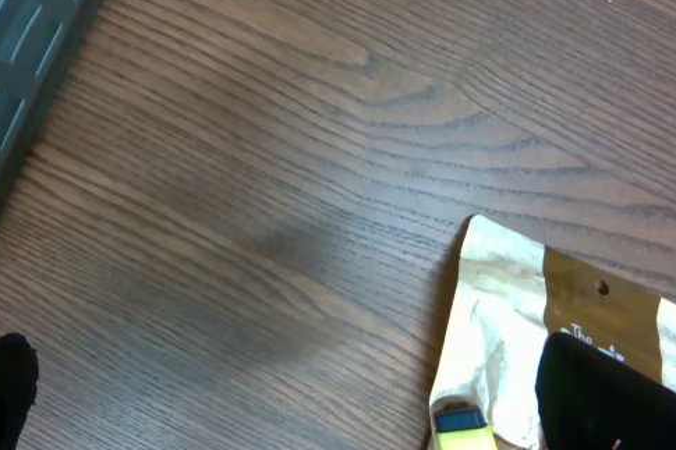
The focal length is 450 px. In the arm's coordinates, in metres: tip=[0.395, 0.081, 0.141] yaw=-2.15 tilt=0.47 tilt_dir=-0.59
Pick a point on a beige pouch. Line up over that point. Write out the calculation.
Beige pouch: at (541, 325)
Going straight down, the gripper lands at: (274, 267)
Error right in the image ≈ 0.132 m
Error up in the image ≈ -0.024 m
Image right, in the arm's axes = (cos(yaw), sin(yaw)) = (cos(-2.15), sin(-2.15)) = (-0.547, -0.837)
Image up, in the arm's axes = (-sin(yaw), cos(yaw)) = (0.837, -0.547)
Move = error right × image right + error up × image up = 0.132 × (-0.547, -0.837) + (-0.024) × (0.837, -0.547) = (-0.092, -0.097) m
Goal = tip + move = (0.395, 0.081) + (-0.092, -0.097) = (0.303, -0.016) m
Distance to move = √((-0.092)² + (-0.097)²) = 0.134 m
Lined up before the move (within 0.02 m)? 0.134 ≥ 0.02, so no
